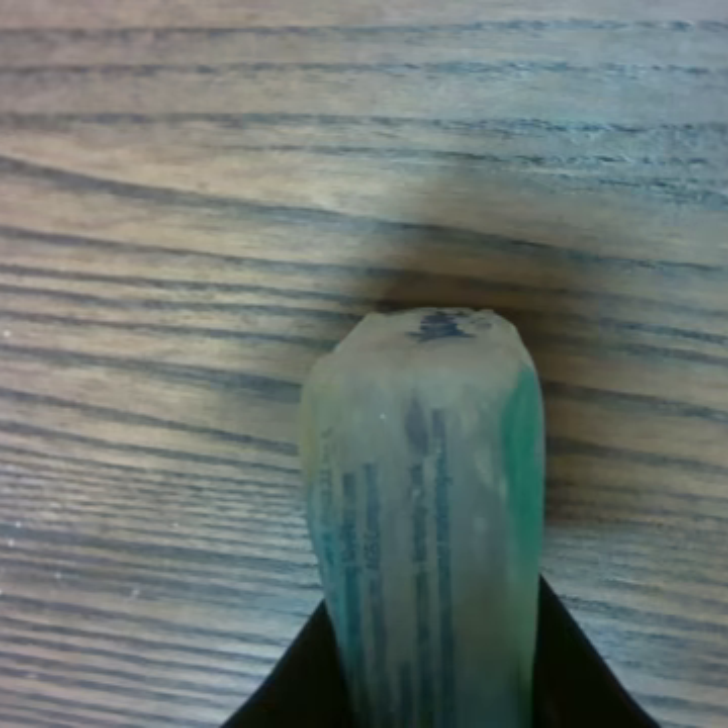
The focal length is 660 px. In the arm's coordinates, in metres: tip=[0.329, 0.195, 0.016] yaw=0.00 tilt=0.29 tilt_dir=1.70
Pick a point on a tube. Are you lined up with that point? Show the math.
Tube: at (423, 506)
Where the gripper would land: (461, 600)
Error right in the picture ≈ -0.002 m
Error up in the picture ≈ 0.023 m
Picture right, in the arm's axes = (cos(yaw), sin(yaw)) = (cos(0.00), sin(0.00)) = (1.000, 0.000)
Picture up, in the arm's axes = (-sin(yaw), cos(yaw)) = (0.000, 1.000)
Move = error right × picture right + error up × picture up = -0.002 × (1.000, 0.000) + 0.023 × (0.000, 1.000) = (-0.002, 0.023) m
Target = tip + move = (0.329, 0.195) + (-0.002, 0.023) = (0.327, 0.218) m
Distance to move = √((-0.002)² + 0.023²) = 0.023 m
Lined up (within 0.02 m)? 0.023 ≥ 0.02, so no
